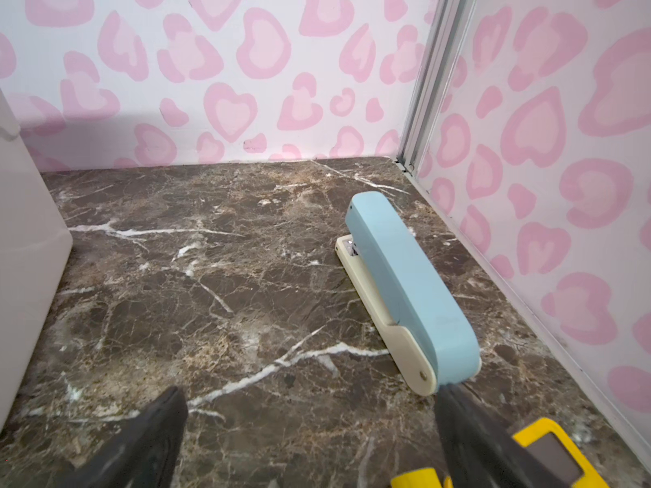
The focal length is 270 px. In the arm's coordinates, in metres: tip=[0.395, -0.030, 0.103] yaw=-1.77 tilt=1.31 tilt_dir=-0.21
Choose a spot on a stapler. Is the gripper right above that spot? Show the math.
Stapler: at (407, 283)
Where the gripper would land: (300, 471)
Error right in the image ≈ 0.071 m
Error up in the image ≈ 0.087 m
Image right, in the arm's axes = (cos(yaw), sin(yaw)) = (cos(-1.77), sin(-1.77)) = (-0.198, -0.980)
Image up, in the arm's axes = (-sin(yaw), cos(yaw)) = (0.980, -0.198)
Move = error right × image right + error up × image up = 0.071 × (-0.198, -0.980) + 0.087 × (0.980, -0.198) = (0.071, -0.087) m
Target = tip + move = (0.395, -0.030) + (0.071, -0.087) = (0.466, -0.117) m
Distance to move = √(0.071² + (-0.087)²) = 0.112 m
Lined up (within 0.02 m)? 0.112 ≥ 0.02, so no
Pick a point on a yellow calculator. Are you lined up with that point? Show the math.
Yellow calculator: at (546, 452)
Where the gripper would land: (300, 471)
Error right in the image ≈ 0.141 m
Error up in the image ≈ 0.005 m
Image right, in the arm's axes = (cos(yaw), sin(yaw)) = (cos(-1.77), sin(-1.77)) = (-0.198, -0.980)
Image up, in the arm's axes = (-sin(yaw), cos(yaw)) = (0.980, -0.198)
Move = error right × image right + error up × image up = 0.141 × (-0.198, -0.980) + 0.005 × (0.980, -0.198) = (-0.023, -0.139) m
Target = tip + move = (0.395, -0.030) + (-0.023, -0.139) = (0.372, -0.169) m
Distance to move = √((-0.023)² + (-0.139)²) = 0.141 m
Lined up (within 0.02 m)? 0.141 ≥ 0.02, so no
